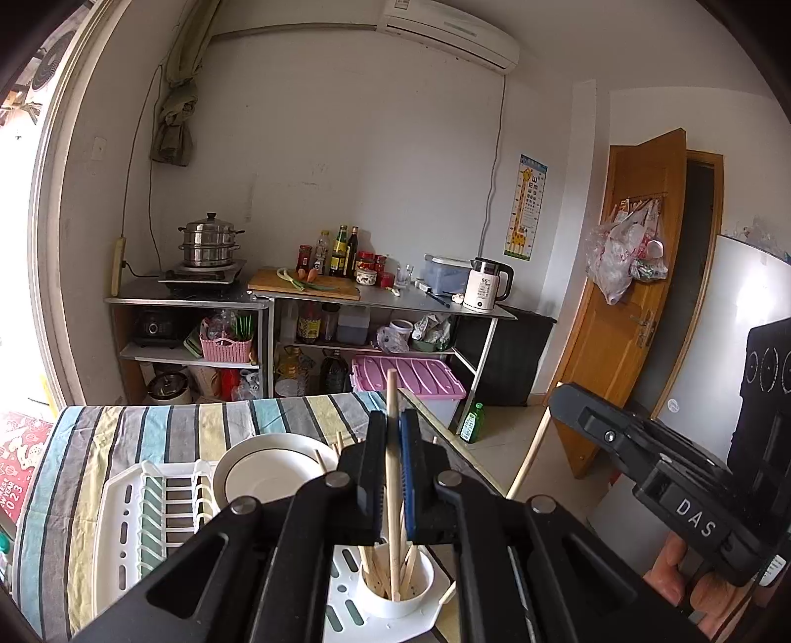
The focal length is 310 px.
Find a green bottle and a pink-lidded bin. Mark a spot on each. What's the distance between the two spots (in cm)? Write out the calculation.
Green bottle: at (471, 422), depth ≈ 154.2 cm
Pink-lidded bin: at (410, 378), depth ≈ 149.4 cm
Difference across the image ≈ 41.9 cm
Depth difference = 154.2 - 149.4 = 4.8 cm
Distance = sqrt(difference across the image^2 + depth difference^2) = sqrt(41.9^2 + 4.8^2) = 42.2 cm
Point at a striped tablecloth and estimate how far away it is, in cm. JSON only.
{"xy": [148, 425], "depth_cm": 36.6}
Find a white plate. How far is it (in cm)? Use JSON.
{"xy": [272, 469], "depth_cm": 30.9}
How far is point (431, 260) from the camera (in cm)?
149.0
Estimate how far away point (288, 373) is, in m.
1.42
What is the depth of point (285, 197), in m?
1.33
